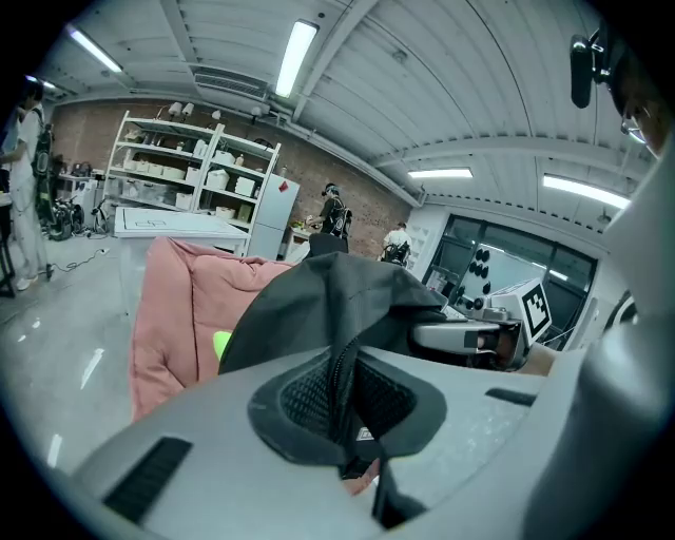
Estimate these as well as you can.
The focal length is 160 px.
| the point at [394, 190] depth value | 150.0in |
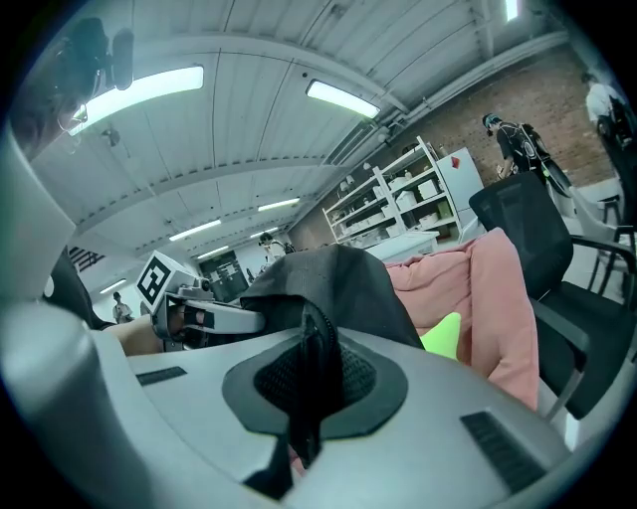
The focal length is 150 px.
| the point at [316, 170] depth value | 146.8in |
